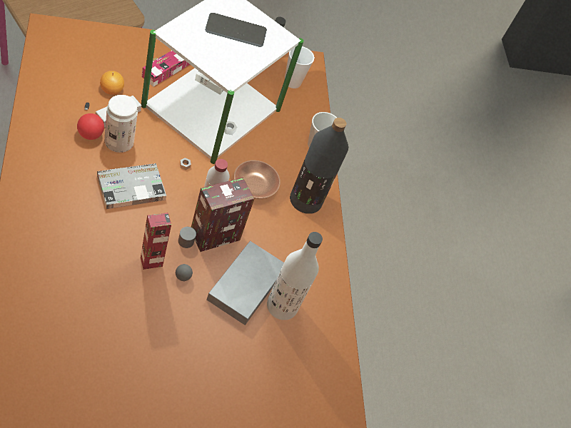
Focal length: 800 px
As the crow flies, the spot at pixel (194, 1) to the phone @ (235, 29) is 1.92 m.
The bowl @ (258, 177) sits 2.07 m from the camera.
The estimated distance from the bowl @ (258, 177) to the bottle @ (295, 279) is 0.44 m.
